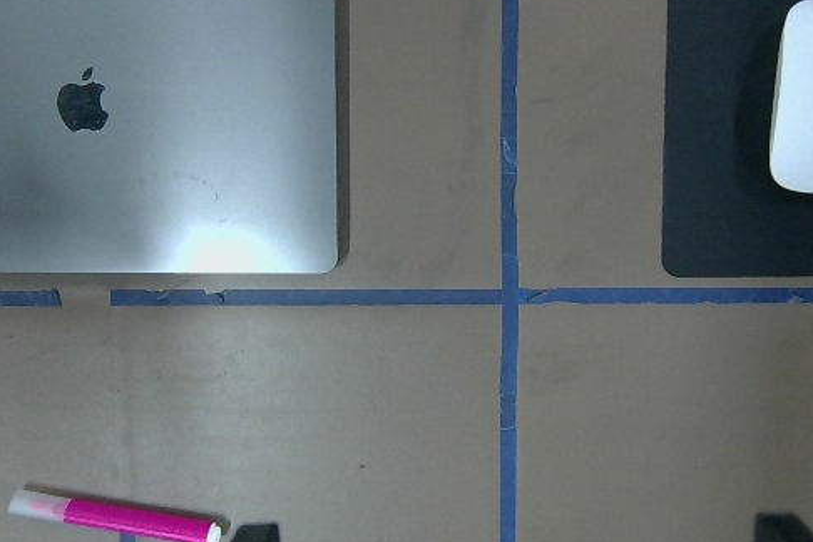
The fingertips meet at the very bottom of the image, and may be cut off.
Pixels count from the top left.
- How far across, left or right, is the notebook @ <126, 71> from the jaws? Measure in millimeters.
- left by 207 millimeters
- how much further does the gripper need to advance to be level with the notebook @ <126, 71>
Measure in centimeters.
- 31.5 centimeters
